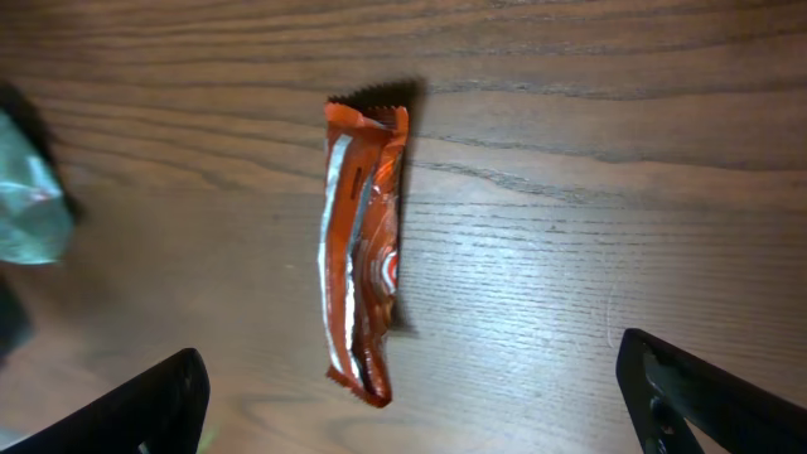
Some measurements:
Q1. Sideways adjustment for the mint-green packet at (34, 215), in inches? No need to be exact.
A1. 11 inches to the left

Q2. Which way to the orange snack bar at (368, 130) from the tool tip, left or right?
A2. left

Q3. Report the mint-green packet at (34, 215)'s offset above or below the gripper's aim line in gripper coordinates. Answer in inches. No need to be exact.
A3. 2 inches down

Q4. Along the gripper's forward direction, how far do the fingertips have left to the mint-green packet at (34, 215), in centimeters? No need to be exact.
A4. 20 centimeters

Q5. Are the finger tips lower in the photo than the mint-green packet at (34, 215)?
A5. yes

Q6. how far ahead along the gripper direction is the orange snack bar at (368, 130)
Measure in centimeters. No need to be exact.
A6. 11 centimeters

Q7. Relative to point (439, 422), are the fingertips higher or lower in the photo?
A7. higher

